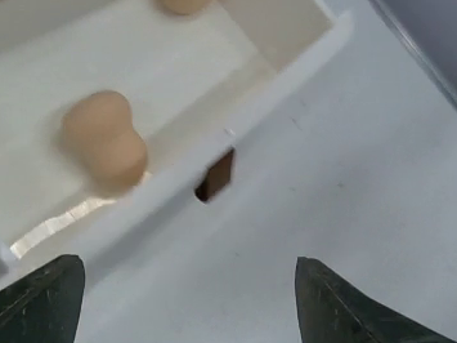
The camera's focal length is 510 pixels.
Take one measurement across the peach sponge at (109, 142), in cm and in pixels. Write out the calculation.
True span ≈ 3.8 cm
Endpoints: (75, 158), (135, 131)
Span in pixels = √((135 - 75)² + (158 - 131)²) = 66 px
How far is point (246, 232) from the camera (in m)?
0.409
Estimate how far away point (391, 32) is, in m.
0.533
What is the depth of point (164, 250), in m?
0.381
